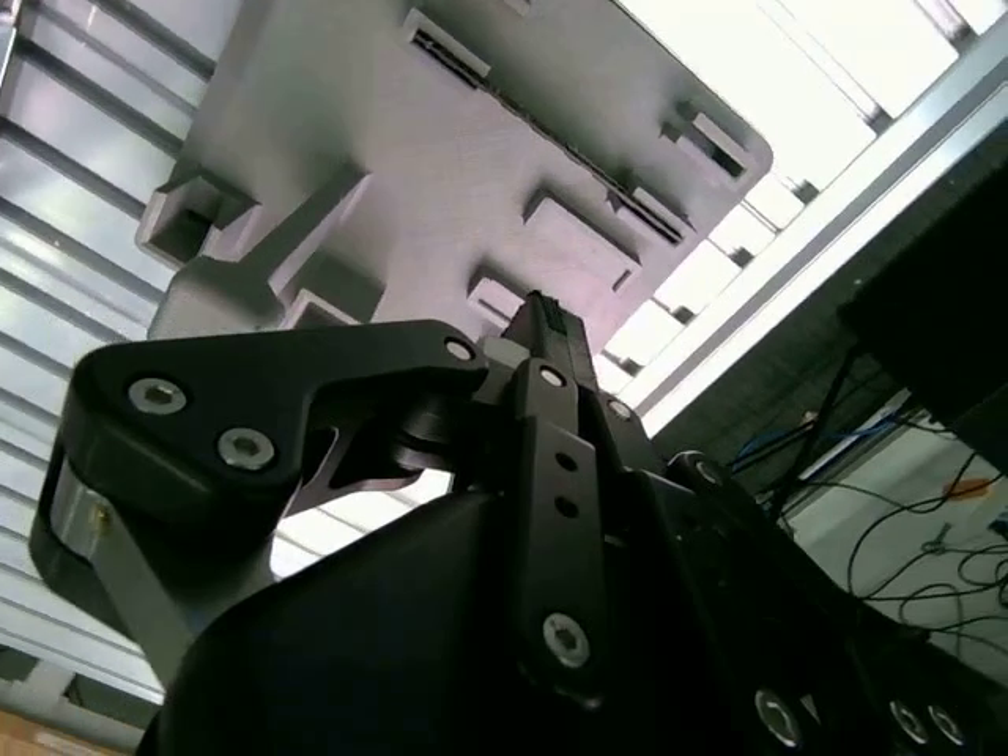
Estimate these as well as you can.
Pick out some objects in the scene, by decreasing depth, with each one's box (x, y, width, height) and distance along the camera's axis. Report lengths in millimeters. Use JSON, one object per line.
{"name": "black cable", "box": [769, 348, 91, 175], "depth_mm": 1142}
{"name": "black box", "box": [841, 164, 167, 308], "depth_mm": 1028}
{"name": "gray plastic panel", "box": [180, 0, 592, 348], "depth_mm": 267}

